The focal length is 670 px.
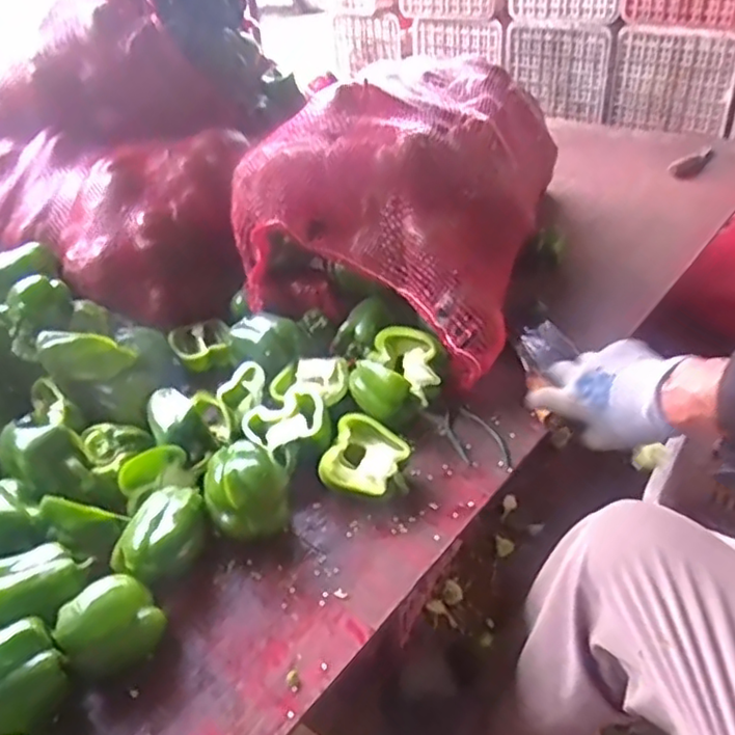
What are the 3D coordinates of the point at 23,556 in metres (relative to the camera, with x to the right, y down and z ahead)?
(-0.316, 0.174, 0.618)

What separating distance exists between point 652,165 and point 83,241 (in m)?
1.186

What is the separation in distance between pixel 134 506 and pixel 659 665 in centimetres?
52.8

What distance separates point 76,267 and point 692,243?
107.9 centimetres

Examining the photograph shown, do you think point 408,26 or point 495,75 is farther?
point 408,26

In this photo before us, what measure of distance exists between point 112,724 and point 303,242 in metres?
0.608

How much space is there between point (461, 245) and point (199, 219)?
407 millimetres

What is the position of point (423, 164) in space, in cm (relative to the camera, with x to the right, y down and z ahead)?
(7.5, -27.2, 90.4)

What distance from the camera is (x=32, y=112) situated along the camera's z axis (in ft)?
3.774

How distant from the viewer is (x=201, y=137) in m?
1.053

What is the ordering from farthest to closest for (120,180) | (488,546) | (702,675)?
1. (488,546)
2. (120,180)
3. (702,675)

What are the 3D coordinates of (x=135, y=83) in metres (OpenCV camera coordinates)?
(-0.365, -0.446, 1.060)

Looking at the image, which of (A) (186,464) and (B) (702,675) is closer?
(B) (702,675)

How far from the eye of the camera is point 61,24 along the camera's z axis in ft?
3.457

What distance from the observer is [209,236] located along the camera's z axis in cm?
103.2

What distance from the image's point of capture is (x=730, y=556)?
0.561 meters

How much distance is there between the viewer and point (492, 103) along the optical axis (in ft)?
3.532

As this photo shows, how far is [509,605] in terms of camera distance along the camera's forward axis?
109.8 cm

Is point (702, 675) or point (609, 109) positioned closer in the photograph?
point (702, 675)

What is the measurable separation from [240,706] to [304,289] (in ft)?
2.003

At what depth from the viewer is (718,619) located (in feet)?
1.677

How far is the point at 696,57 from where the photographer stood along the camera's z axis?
1.956 meters

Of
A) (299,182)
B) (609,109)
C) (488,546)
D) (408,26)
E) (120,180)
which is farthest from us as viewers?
(408,26)
